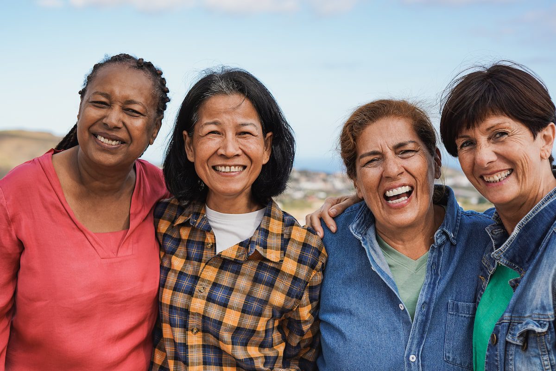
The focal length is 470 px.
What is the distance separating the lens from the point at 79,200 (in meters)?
2.33

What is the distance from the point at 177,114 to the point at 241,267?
2.92 ft

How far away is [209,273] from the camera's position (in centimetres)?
238

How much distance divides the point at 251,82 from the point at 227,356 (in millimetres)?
1385

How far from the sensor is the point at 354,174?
2.57 metres

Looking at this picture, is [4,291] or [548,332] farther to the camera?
[4,291]

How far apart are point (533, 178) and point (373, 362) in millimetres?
1078

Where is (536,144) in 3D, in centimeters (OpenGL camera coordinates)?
(104, 16, -191)

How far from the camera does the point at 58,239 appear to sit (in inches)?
86.7

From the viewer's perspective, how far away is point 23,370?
2.26 m

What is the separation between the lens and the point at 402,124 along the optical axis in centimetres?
235

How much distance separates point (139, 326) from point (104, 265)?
1.26ft

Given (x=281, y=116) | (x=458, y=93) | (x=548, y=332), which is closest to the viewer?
(x=548, y=332)

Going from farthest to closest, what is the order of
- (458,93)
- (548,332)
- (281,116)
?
(281,116) > (458,93) > (548,332)

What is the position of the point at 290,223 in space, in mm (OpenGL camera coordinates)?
(67, -197, -2475)

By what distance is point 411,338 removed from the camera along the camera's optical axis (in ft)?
7.11

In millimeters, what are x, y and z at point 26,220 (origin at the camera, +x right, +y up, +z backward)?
(-1155, -160, -2174)

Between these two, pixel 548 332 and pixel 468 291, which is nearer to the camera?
pixel 548 332

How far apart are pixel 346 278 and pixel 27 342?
157cm

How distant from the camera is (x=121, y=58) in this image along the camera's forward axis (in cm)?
241

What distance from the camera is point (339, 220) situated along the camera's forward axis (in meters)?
2.63

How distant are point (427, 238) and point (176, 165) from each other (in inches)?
55.1

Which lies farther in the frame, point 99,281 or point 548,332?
point 99,281
